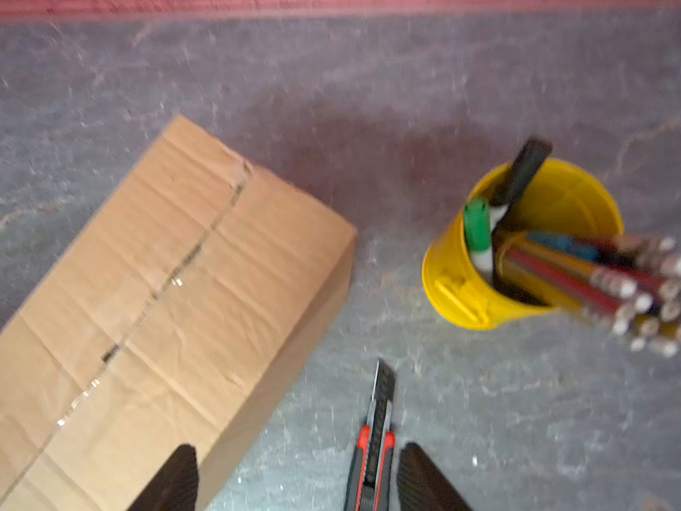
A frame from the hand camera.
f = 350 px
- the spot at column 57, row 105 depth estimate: 40.3 centimetres
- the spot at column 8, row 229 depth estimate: 36.0 centimetres
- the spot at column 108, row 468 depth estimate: 15.2 centimetres
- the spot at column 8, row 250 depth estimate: 35.3 centimetres
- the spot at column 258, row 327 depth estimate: 17.0 centimetres
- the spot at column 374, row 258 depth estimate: 35.3 centimetres
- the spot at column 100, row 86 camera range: 41.0 centimetres
